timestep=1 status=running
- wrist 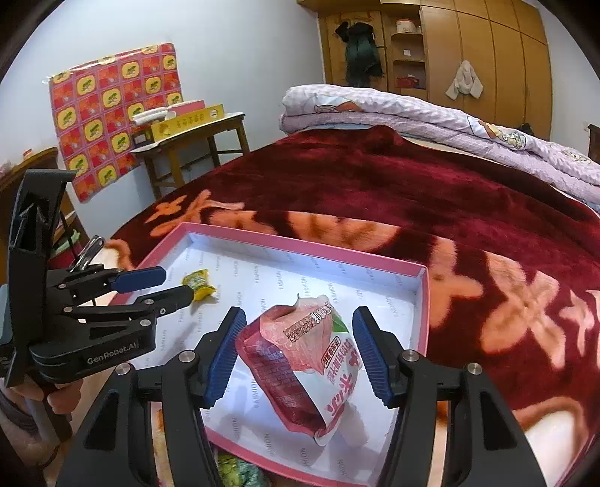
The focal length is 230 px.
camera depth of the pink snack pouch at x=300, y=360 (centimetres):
8.5
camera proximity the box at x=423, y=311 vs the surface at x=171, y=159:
box at x=423, y=311
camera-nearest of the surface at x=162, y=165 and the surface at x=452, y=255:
surface at x=452, y=255
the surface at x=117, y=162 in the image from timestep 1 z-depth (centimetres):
93.8
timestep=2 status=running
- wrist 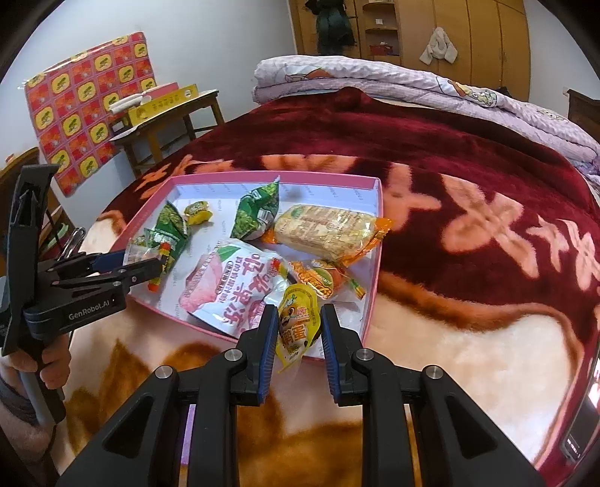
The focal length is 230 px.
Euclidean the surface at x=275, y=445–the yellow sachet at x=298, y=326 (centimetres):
9.1
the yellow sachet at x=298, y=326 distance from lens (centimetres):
10.7
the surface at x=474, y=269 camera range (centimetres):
16.6
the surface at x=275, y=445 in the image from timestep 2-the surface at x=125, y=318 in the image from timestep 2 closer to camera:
surface at x=275, y=445 in the image from timestep 2
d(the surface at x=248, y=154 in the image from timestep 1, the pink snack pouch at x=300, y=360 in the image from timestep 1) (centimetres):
68.6
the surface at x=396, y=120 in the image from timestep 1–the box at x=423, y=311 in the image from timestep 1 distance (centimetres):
86.8
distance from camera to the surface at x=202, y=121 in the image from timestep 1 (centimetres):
107.8
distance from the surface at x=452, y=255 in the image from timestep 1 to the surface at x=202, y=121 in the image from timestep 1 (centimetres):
135.0
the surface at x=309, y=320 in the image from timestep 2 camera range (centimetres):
10.8
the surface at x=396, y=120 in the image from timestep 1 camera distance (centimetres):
74.6
